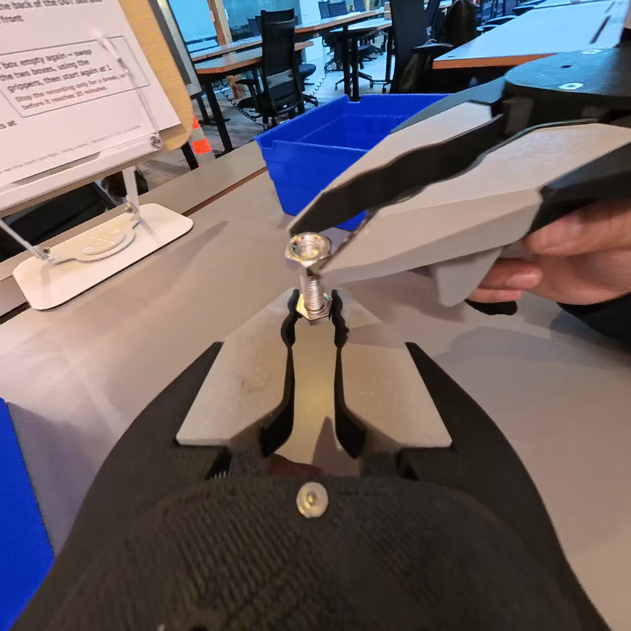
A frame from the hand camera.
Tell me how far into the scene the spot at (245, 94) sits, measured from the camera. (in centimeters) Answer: I'd say 488.9 centimeters.
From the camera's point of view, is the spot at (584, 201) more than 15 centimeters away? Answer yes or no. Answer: No
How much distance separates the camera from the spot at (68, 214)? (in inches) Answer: Close to 51.4 inches.
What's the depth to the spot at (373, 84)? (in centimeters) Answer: About 428.5 centimeters from the camera.
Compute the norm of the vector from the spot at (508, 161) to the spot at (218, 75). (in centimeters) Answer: I get 305.2 centimeters.
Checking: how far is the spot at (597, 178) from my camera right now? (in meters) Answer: Its depth is about 0.070 meters.
